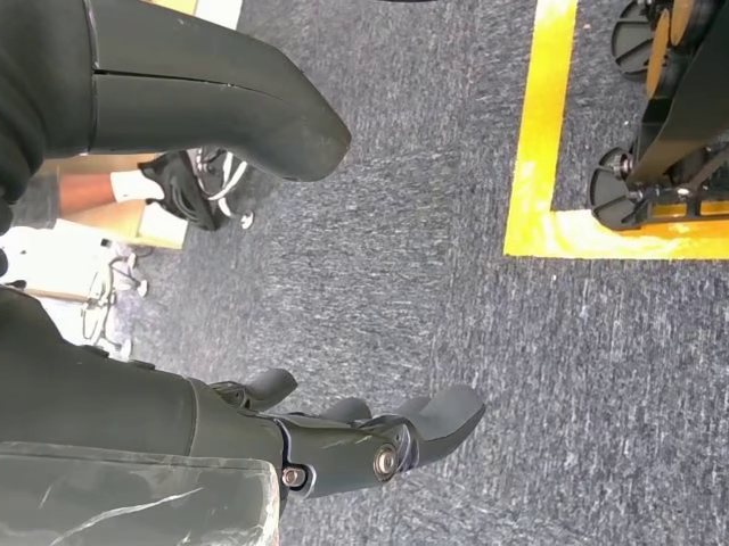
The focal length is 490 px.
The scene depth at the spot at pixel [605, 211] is 0.559 meters.
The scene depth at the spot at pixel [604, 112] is 0.600 meters.
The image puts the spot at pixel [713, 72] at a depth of 0.281 meters.
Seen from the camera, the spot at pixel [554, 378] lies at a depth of 0.580 meters.
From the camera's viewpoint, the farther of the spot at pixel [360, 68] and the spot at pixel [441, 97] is the spot at pixel [360, 68].
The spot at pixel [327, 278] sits 0.931 meters from the camera.
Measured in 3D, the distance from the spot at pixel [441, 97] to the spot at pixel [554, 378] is 0.477 meters.
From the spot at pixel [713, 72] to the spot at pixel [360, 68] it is 0.790 meters.
